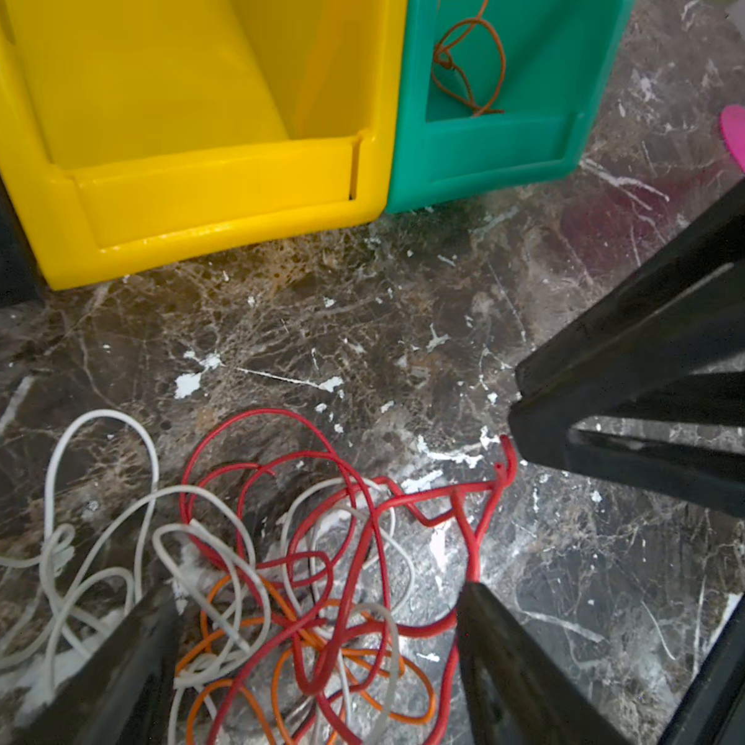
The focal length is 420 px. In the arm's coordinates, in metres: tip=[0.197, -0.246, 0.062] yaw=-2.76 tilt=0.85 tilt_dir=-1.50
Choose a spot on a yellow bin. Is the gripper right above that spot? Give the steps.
Yellow bin: pixel (191, 128)
Where the gripper would land: (268, 581)
Gap right in the image ≈ -0.040 m
Gap up in the image ≈ 0.166 m
Image right, in the arm's axes = (cos(yaw), sin(yaw)) = (cos(-2.76), sin(-2.76)) = (-0.928, -0.372)
Image up, in the arm's axes = (-sin(yaw), cos(yaw)) = (0.372, -0.928)
Move = gap right × image right + gap up × image up = -0.040 × (-0.928, -0.372) + 0.166 × (0.372, -0.928) = (0.099, -0.139) m
Goal = tip + move = (0.197, -0.246) + (0.099, -0.139) = (0.296, -0.385) m
Length of the move = √(0.099² + (-0.139)²) = 0.171 m
Lined up (within 0.02 m)? 0.171 ≥ 0.02, so no
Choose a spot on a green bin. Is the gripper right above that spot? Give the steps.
Green bin: pixel (460, 153)
Where the gripper would land: (268, 581)
Gap right in the image ≈ 0.064 m
Gap up in the image ≈ 0.151 m
Image right, in the arm's axes = (cos(yaw), sin(yaw)) = (cos(-2.76), sin(-2.76)) = (-0.928, -0.372)
Image up, in the arm's axes = (-sin(yaw), cos(yaw)) = (0.372, -0.928)
Move = gap right × image right + gap up × image up = 0.064 × (-0.928, -0.372) + 0.151 × (0.372, -0.928) = (-0.003, -0.164) m
Goal = tip + move = (0.197, -0.246) + (-0.003, -0.164) = (0.194, -0.410) m
Length of the move = √((-0.003)² + (-0.164)²) = 0.164 m
Lined up (within 0.02 m)? 0.164 ≥ 0.02, so no
